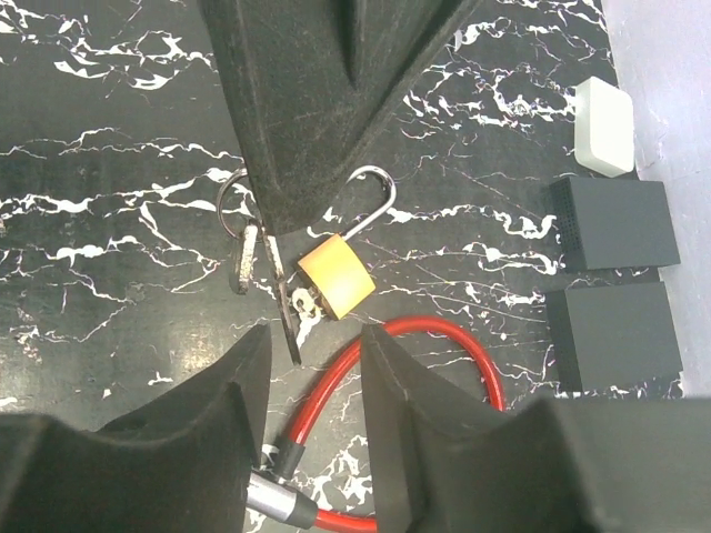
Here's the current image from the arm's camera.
[request] How distant is the spot at (533, 41) from the spot at (41, 281) in cm? Return JSON.
[reply] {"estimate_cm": 56.8}
[request] What distance is there between the spot at (29, 32) and the spot at (102, 108) in cm? Return JSON.
[reply] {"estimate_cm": 7.2}
[request] Checking: how far is the spot at (41, 281) from my camera right now in cm? Return JSON.
[reply] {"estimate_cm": 30.4}
[request] Depth estimate for the spot at (533, 41), please. Report lengths in cm. Return JSON.
[reply] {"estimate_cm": 57.8}
[request] Can you see whether the spot at (641, 127) or the spot at (29, 32) is farther from the camera? Return JSON.
[reply] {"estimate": "spot at (641, 127)"}
[request] Estimate the distance between the camera and the spot at (102, 108). Report lengths in cm. Return JSON.
[reply] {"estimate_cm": 34.3}
[request] Would the spot at (73, 398) be more than 46 centimetres from the camera in this shot? Return JSON.
[reply] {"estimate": false}
[request] The spot at (128, 189): less than 80 centimetres from camera? Return JSON.
[reply] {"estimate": true}
